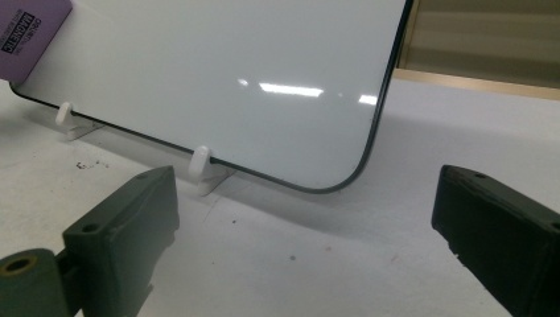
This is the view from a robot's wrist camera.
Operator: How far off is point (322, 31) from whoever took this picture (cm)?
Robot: 17.8 cm
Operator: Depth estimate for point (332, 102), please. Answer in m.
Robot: 0.171 m
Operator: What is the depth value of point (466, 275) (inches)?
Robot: 6.0 in
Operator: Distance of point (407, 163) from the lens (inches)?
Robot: 9.1 in
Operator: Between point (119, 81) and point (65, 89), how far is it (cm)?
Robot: 7.5 cm
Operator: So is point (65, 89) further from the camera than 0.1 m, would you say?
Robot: yes
